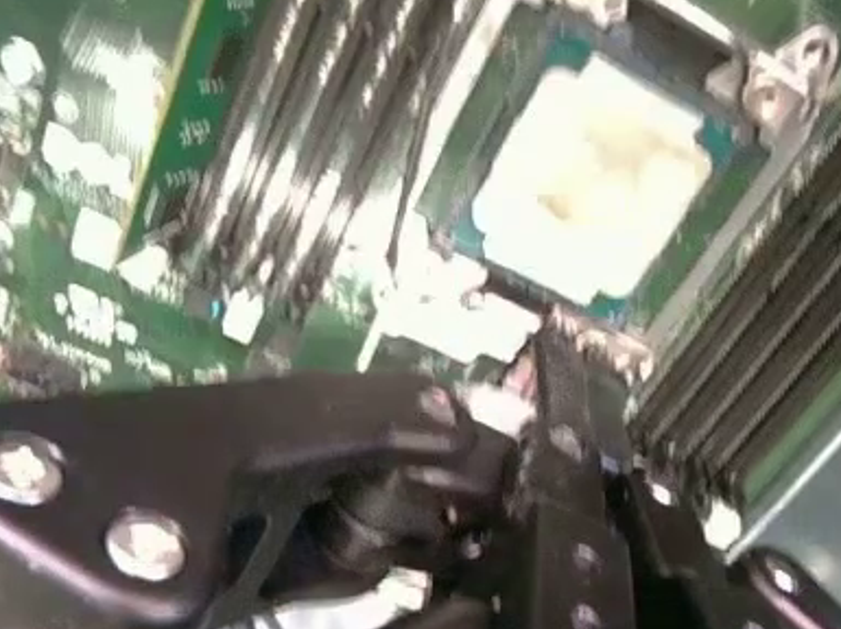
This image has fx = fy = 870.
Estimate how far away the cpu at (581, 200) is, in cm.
18.9
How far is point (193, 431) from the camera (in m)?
0.085
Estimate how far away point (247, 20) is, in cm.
16.9
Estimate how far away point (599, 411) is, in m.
0.145
